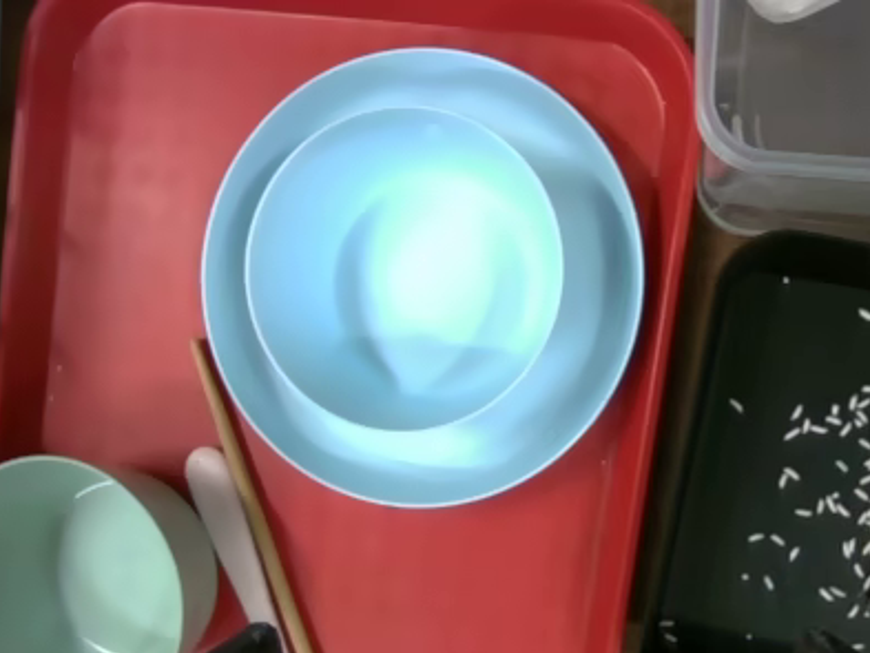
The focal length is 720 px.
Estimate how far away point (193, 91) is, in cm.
32.0
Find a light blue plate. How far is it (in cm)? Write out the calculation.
Location: (596, 379)
Opposite edges: (422, 49), (422, 505)
Apparent size = 505 − 49 = 456 px
Physical size ≈ 18.5 cm
Distance from the camera = focal length × physical size / apparent size = 720 × 18.5 / 456 = 29.2 cm
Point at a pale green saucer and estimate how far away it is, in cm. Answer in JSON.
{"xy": [56, 596], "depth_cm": 33.7}
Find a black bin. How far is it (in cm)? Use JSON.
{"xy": [764, 443], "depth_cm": 29.6}
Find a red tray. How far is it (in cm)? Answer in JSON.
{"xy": [496, 578], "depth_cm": 31.4}
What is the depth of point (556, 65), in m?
0.30
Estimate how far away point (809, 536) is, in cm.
29.5
